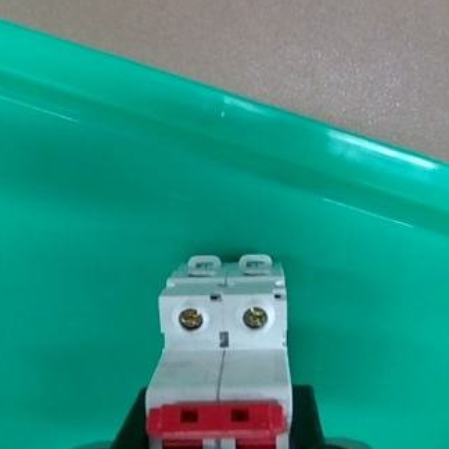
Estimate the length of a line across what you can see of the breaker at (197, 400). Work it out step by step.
Physical size ≈ 3.7 cm
Edges: (146, 400), (291, 400)
Apparent size = 291 − 146 = 145 px
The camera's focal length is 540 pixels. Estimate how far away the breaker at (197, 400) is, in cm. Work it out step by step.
Depth = focal length × physical size / apparent size = 540 × 3.7 / 145 = 13.8 cm
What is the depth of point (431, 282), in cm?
19.5
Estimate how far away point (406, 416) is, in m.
0.205
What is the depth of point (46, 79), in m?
0.155
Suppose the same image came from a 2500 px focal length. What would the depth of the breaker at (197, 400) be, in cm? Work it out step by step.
Depth = focal length × physical size / apparent size = 2500 × 3.7 / 145 = 63.8 cm
